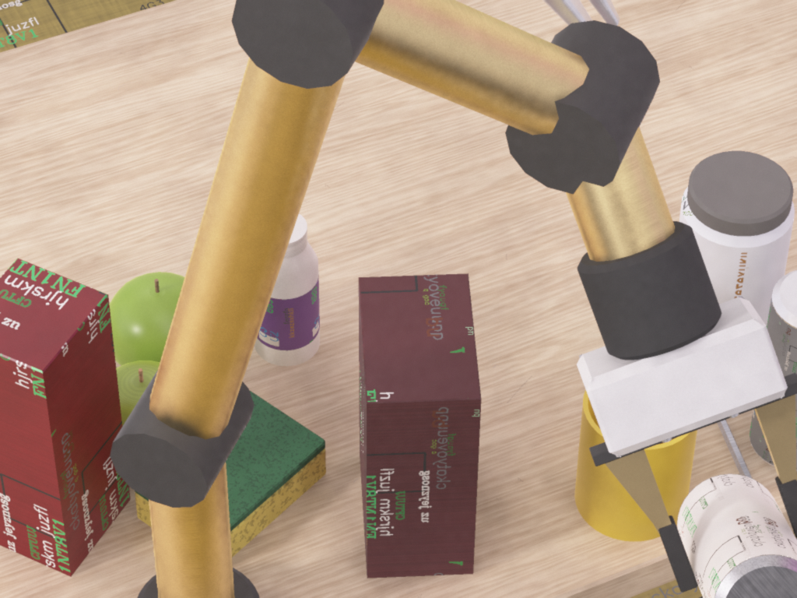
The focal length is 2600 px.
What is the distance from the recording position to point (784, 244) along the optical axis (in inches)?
63.40

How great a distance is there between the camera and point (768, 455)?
1605 mm

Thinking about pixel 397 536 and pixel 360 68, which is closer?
pixel 397 536

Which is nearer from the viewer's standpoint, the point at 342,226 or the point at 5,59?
the point at 342,226

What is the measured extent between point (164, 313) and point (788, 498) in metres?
0.493

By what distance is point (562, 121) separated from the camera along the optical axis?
119.1 centimetres

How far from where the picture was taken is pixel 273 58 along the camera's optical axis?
1.115m

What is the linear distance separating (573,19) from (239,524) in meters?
0.358

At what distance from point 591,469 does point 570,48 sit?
15.73 inches

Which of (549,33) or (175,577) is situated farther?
(549,33)

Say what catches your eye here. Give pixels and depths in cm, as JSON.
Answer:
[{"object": "bottle", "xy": [293, 306], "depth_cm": 162.8}]

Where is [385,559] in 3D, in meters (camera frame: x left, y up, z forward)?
(0.008, -0.154, 1.538)

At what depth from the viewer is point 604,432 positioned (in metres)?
1.233

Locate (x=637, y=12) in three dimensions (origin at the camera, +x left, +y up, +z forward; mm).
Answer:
(-176, 211, 1910)

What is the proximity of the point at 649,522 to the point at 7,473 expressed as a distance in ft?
1.255

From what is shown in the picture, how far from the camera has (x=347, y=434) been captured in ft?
5.343

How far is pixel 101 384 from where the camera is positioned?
149.2 centimetres

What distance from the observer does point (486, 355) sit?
1.675 metres
